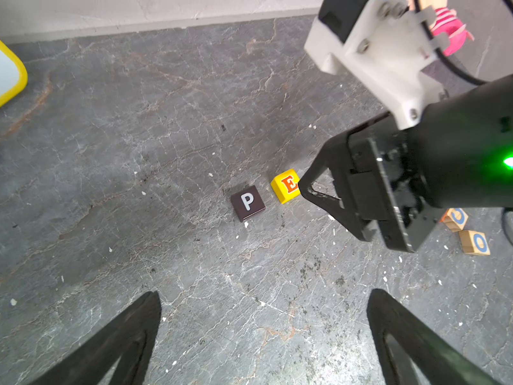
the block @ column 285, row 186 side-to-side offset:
24 mm to the right.
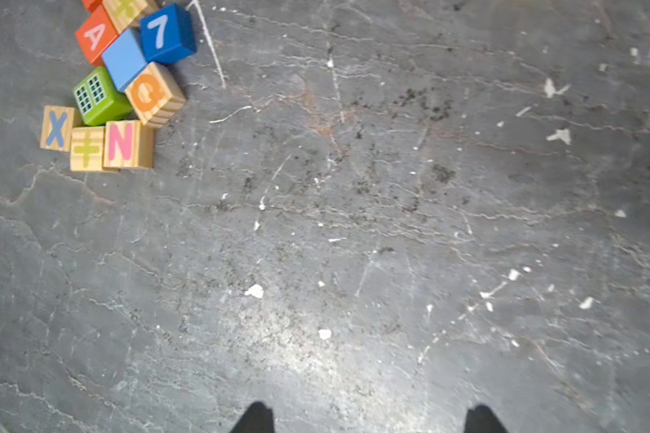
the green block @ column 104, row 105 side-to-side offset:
185 mm to the left.
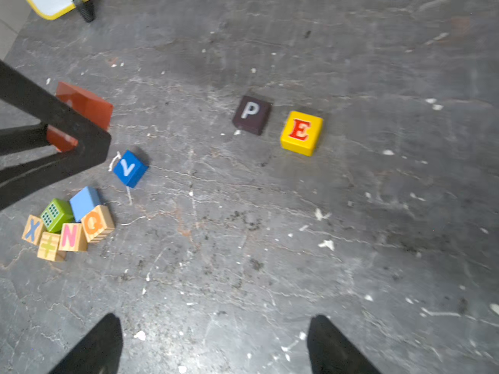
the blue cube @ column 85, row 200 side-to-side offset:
158 mm to the left.
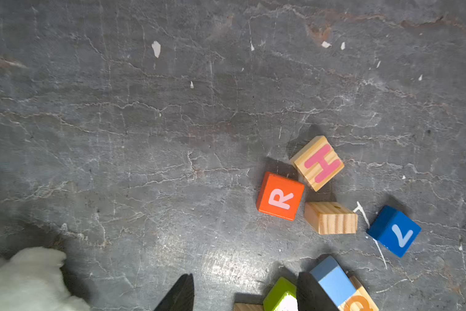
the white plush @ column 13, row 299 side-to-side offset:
148 mm to the left.
